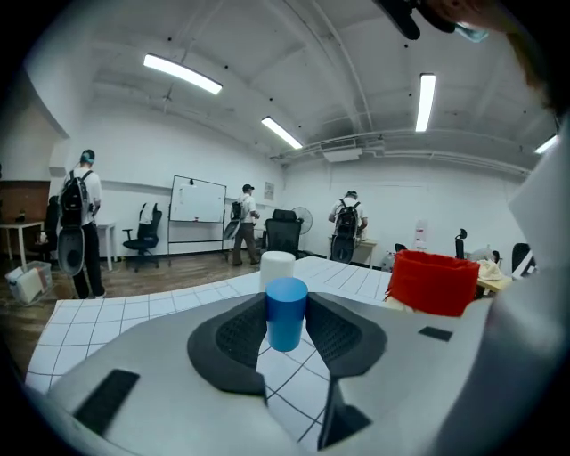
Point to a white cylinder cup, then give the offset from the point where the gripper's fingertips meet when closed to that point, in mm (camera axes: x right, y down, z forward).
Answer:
(278,263), offset (-21, 6, 108)

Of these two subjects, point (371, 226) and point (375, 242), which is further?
point (371, 226)

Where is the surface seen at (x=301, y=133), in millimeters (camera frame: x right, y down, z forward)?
(415, -2534, 3164)

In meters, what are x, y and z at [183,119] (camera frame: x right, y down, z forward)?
(-2.248, -2.378, 2.051)

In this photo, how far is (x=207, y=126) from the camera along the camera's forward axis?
250.3 cm

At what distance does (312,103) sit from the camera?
2.175 m

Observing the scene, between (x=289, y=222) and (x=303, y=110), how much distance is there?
101.19 inches

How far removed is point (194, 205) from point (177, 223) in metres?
0.516

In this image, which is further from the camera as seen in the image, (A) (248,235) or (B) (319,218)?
(B) (319,218)

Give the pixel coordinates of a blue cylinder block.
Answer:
[286, 312]

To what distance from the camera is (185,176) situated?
238.8cm

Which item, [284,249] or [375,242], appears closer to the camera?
[284,249]

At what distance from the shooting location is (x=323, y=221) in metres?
3.902

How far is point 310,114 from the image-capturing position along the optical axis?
2.492 m

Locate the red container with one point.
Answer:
(432, 281)

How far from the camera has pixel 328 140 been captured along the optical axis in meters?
2.751

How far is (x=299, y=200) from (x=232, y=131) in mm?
2870

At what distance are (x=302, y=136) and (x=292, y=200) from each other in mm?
2076

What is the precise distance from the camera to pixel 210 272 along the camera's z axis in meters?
2.128

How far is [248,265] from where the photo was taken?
107.29 inches
